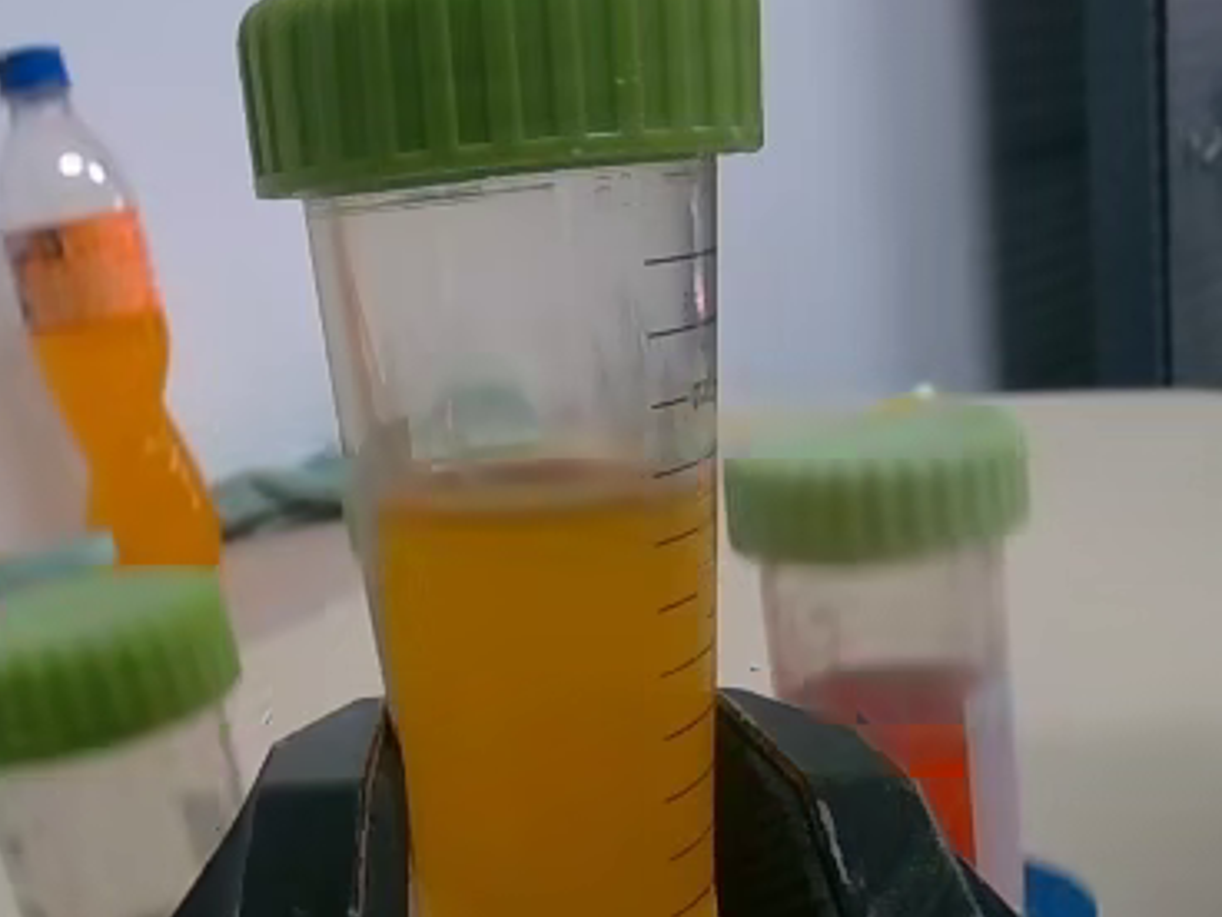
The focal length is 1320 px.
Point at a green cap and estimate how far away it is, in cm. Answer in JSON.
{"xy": [559, 51], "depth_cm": 7.2}
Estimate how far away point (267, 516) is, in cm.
70.4
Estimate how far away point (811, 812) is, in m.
0.077
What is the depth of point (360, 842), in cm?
7.8
